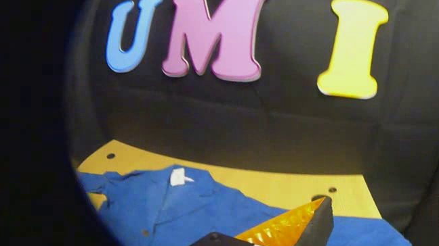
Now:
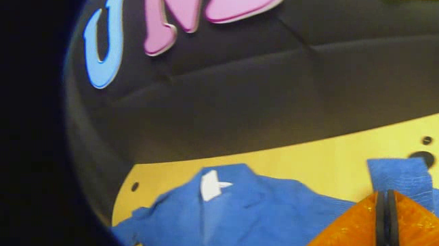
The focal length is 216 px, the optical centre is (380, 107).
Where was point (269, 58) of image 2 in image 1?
[243, 111]
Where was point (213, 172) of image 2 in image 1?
[182, 169]
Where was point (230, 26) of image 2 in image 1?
[224, 81]
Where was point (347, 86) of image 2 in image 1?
[286, 141]
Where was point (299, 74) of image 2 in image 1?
[258, 126]
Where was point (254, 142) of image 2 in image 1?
[218, 159]
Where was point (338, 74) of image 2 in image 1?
[281, 132]
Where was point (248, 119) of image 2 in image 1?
[219, 144]
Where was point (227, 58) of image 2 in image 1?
[217, 101]
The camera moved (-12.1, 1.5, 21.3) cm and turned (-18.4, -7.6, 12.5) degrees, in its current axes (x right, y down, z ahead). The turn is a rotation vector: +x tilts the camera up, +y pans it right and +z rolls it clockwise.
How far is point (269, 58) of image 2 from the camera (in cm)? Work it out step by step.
Same point in image 1: (243, 111)
Lens distortion: too large to triangulate
Depth by eye ≈ 34.6 cm
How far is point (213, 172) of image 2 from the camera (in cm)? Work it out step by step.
Same point in image 1: (182, 169)
Lens distortion: too large to triangulate
Depth by eye ≈ 37.0 cm
